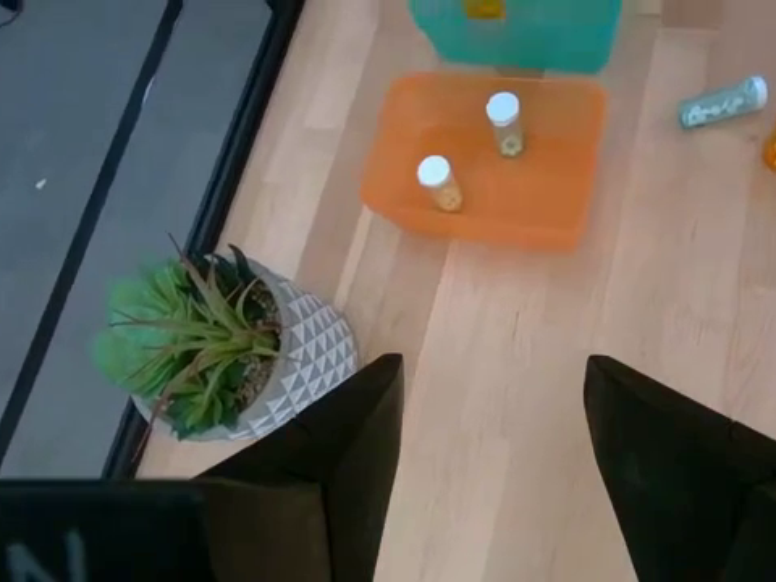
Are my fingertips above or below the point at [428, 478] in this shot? Above
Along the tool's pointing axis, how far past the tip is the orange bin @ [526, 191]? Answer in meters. About 0.376 meters
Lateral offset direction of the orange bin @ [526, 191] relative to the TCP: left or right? Right
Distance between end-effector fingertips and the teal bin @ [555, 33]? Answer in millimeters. About 420 millimeters
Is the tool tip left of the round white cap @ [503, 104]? Yes
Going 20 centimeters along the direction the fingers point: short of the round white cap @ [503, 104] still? Yes
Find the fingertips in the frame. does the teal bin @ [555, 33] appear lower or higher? Higher
